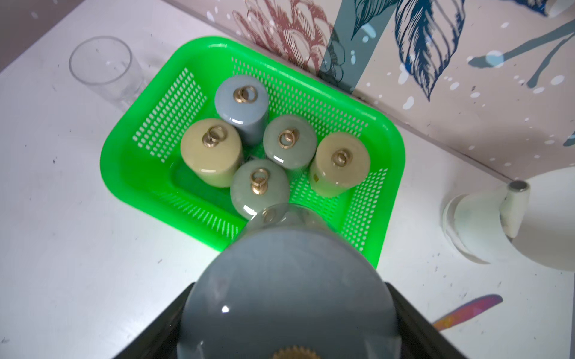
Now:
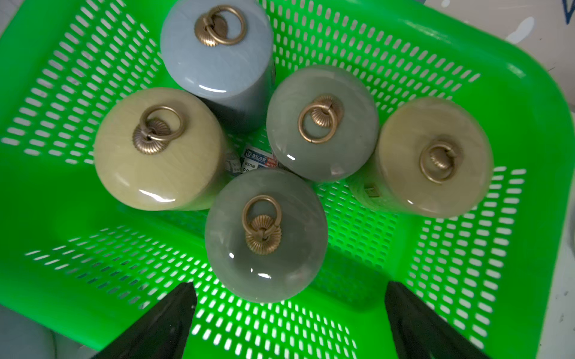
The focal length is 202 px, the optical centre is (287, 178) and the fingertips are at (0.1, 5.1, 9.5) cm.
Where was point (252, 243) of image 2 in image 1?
[254, 188]
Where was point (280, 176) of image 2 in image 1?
[268, 161]
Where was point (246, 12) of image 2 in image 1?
[257, 89]
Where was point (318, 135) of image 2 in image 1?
[287, 144]
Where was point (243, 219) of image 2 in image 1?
[250, 178]
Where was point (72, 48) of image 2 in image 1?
[168, 97]
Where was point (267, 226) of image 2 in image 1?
[261, 182]
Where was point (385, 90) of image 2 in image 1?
[326, 127]
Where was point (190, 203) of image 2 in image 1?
[223, 173]
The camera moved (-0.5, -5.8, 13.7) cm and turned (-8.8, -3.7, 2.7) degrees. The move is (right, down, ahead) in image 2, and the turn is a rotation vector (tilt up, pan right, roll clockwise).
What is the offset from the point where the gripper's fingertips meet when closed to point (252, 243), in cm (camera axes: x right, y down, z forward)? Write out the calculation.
In image 1: (254, 188)
Lens distortion: small
Corrected for the turn = (254, 188) rotated by (8.8, 3.7, -2.7) degrees = (267, 158)
Parallax in y = 158 - 243 = -85 px
Pixels from centre = 158 - 178 = -20 px
Depth = (focal length × move down - pixels from centre × move ahead) / parallax = (202 × (-5.8) - (-20) × 13.7) / (-85) = (-1171.6 - (-274)) / (-85) = -897.6 / (-85) = 10.6 cm
Right of the camera ≈ -1.8 cm
Down from the camera ≈ 3.2 cm
From the fingertips = (right, down, depth) - fingertips = (-1.8, 3.2, 10.6) - (0.1, 5.1, 9.5) = (-1.9, -1.9, 1.1) cm
Between the fingers? no
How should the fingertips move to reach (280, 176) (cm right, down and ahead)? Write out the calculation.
In image 1: (268, 161)
Lens distortion: small, but non-square pixels can throw off triangulation
Estimated depth ≈ 12.1 cm
Right of the camera = (x - centre x) × depth / focal length = (280 - 287) × 12.1 / 202 = -0.4 cm
Down from the camera = (y - centre y) × depth / focal length = (176 - 178) × 12.1 / 202 = -0.1 cm
From the fingertips = (right, down, depth) - fingertips = (-0.4, -0.1, 12.1) - (0.1, 5.1, 9.5) = (-0.5, -5.2, 2.6) cm
Between the fingers? no
